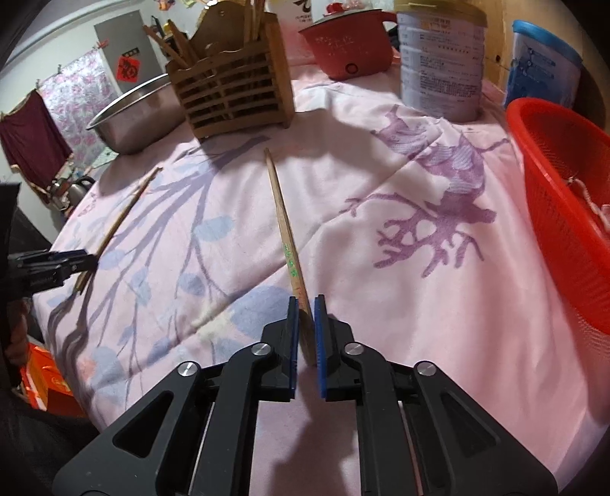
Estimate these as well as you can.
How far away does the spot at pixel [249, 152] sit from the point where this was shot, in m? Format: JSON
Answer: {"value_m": 0.248}
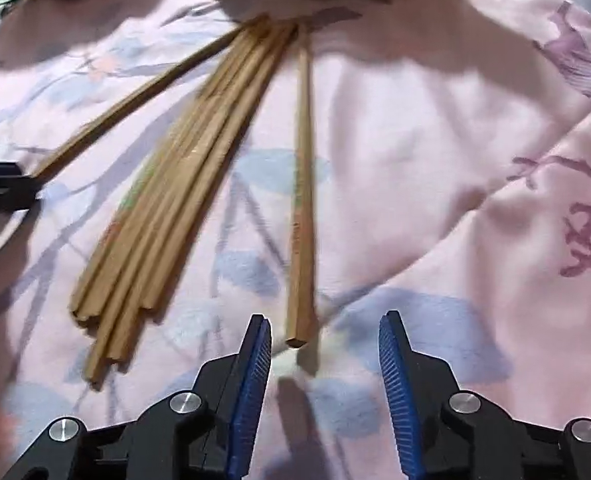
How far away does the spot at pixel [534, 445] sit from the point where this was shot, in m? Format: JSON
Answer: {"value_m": 0.060}
